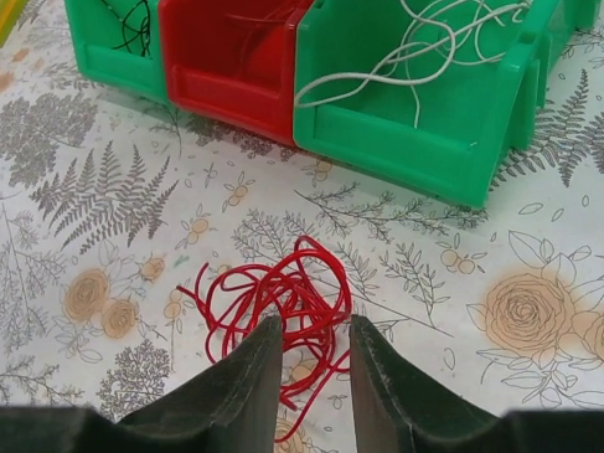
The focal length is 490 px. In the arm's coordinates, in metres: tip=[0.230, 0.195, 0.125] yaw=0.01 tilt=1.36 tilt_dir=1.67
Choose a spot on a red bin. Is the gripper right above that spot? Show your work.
Red bin: pixel (228, 36)
Spot straight below the gripper: (396, 399)
Offset right in the picture ≈ -0.099 m
Offset up in the picture ≈ 0.263 m
Picture right, in the arm's axes = (cos(yaw), sin(yaw)) = (cos(0.01), sin(0.01)) = (1.000, 0.010)
Picture up, in the arm's axes = (-sin(yaw), cos(yaw)) = (-0.010, 1.000)
Move = offset right * picture right + offset up * picture up = -0.099 * (1.000, 0.010) + 0.263 * (-0.010, 1.000) = (-0.102, 0.262) m
New position = tip + move = (0.230, 0.195) + (-0.102, 0.262) = (0.128, 0.457) m
Length of the move = sqrt((-0.102)^2 + 0.262^2) = 0.281 m
Lined up (within 0.02 m)? 0.281 >= 0.02, so no
